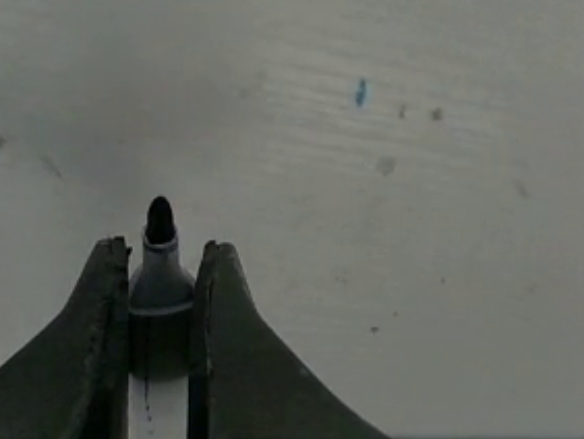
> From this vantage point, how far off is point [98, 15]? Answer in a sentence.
It's roughly 0.157 m from the lens.
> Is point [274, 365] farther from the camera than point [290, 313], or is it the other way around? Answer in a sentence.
My answer is point [290, 313].
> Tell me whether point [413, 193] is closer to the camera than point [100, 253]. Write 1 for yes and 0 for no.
0
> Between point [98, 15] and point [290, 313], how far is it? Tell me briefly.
Estimated: 0.087 m.
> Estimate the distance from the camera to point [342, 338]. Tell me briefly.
About 0.209 m.
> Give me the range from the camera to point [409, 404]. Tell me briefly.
Estimated at 0.224 m.
